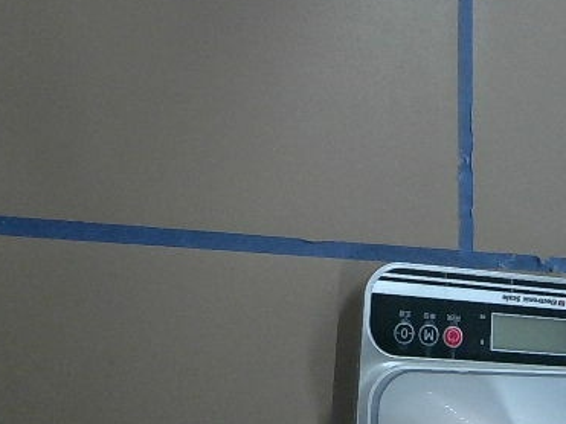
Straight-line distance, point (290, 136) to point (211, 383), in centimetres? Roughly is fine. As the crow flies, point (290, 136) to point (211, 383) is 14 cm.
Can you tell me which is farther away, point (511, 391) or point (560, 195)? For point (511, 391) versus point (560, 195), the deeper object is point (560, 195).
How far does point (473, 289) lie from the point of view of this shot, in centimetres? Roughly is fine. Measured from the camera, point (473, 289) is 40 cm away.
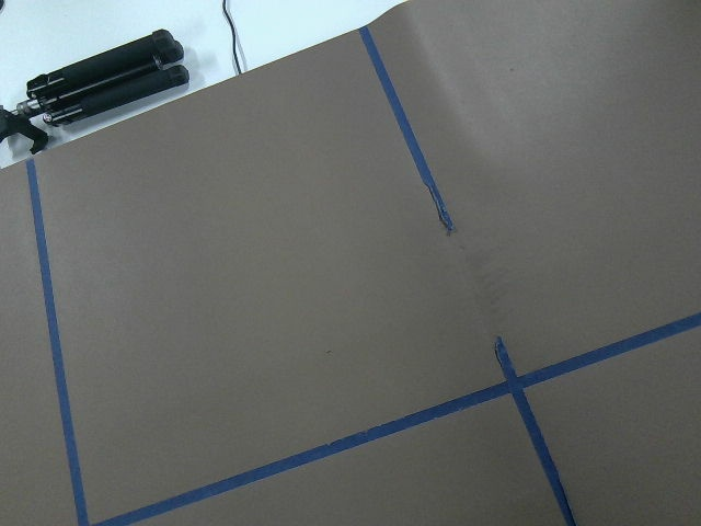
Straight-line distance, point (291, 31) to point (246, 149), in centimetres? Roughly is fine. As the crow flies, point (291, 31) to point (246, 149) is 25 cm.
Can you tell me which is farther away, point (246, 149) or point (308, 425)? For point (246, 149) versus point (308, 425), the deeper object is point (246, 149).
How far does point (98, 445) lie from the point of view of this shot, in centimetres? Roughly is fine. Measured from the camera, point (98, 445) is 48 cm away.
